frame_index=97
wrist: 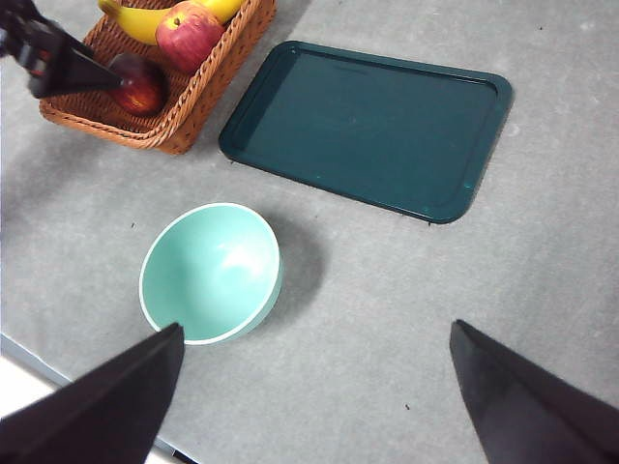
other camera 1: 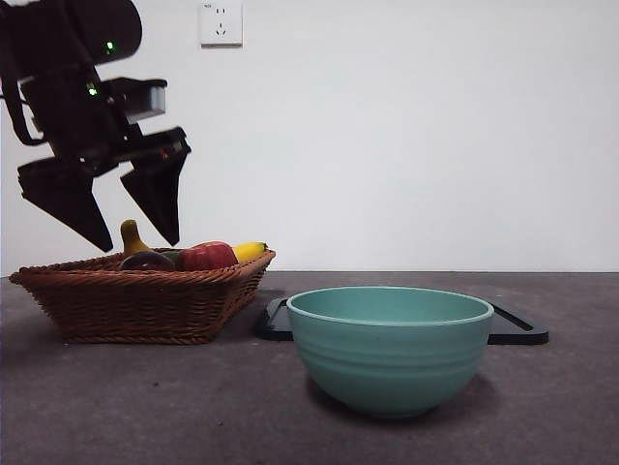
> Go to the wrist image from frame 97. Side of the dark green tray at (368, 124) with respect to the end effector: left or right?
right
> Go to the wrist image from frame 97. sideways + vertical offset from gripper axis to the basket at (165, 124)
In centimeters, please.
left: 14.5, then up: 1.5
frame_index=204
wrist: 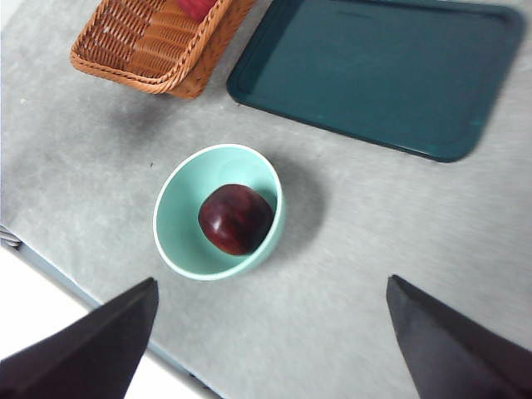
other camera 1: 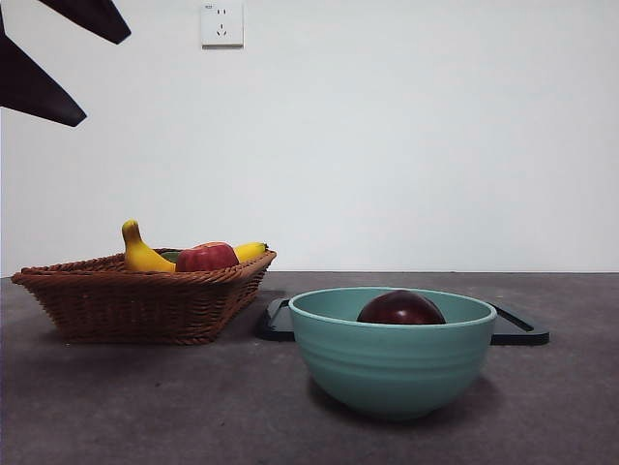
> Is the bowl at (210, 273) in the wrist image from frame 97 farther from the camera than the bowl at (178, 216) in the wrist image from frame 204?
yes
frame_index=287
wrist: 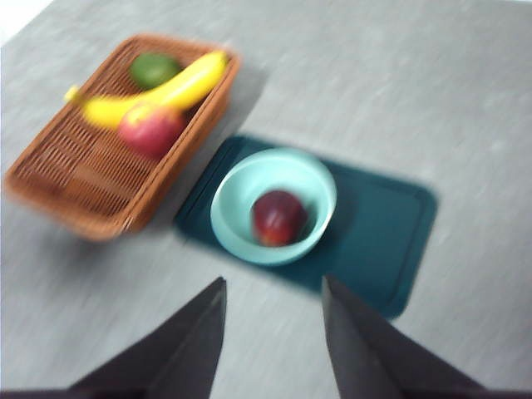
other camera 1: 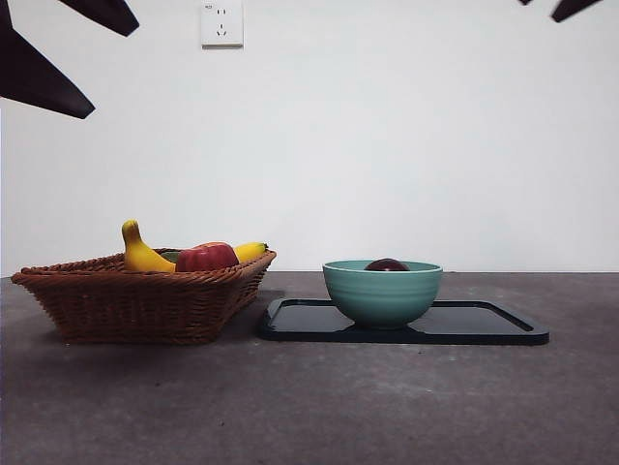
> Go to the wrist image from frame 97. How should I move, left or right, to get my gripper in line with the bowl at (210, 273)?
left
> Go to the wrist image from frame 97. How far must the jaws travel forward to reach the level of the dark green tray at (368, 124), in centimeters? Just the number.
34.0
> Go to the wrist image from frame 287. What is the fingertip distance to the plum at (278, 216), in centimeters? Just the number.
24.0
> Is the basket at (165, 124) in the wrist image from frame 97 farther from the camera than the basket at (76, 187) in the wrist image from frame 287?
no
